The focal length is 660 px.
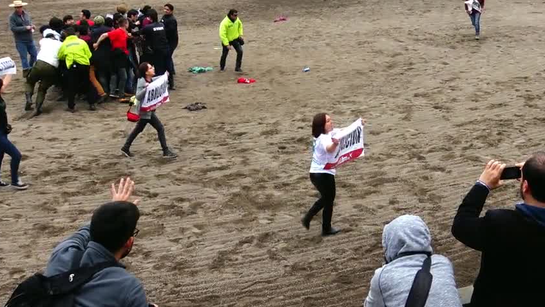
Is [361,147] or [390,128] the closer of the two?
[361,147]

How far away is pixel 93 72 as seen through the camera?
13760mm

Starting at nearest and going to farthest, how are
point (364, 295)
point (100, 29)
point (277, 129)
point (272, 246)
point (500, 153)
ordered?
1. point (364, 295)
2. point (272, 246)
3. point (500, 153)
4. point (277, 129)
5. point (100, 29)

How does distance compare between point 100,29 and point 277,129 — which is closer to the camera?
point 277,129

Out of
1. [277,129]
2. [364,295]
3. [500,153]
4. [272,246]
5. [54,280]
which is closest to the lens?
[54,280]

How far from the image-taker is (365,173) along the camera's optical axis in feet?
31.9

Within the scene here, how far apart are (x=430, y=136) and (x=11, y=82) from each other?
10.3m

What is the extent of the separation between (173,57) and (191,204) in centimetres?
918

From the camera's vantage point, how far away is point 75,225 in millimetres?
8695

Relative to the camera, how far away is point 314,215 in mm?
8097

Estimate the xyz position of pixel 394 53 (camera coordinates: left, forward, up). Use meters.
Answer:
(-3.11, 16.53, 2.53)

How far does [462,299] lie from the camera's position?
140 inches

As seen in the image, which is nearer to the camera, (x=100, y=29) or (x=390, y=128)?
(x=390, y=128)

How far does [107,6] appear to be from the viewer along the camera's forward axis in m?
25.6

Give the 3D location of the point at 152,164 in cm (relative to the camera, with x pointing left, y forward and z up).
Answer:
(191, 1069, -17)

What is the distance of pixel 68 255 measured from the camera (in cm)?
351

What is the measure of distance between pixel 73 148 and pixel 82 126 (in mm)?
1312

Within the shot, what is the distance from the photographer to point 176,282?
721cm

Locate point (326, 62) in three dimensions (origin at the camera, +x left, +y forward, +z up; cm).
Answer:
(-134, 1604, 222)

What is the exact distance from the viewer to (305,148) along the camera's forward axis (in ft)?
35.6

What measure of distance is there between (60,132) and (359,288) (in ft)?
25.1

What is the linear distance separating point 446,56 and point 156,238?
10243mm

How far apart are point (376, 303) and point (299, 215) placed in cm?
530
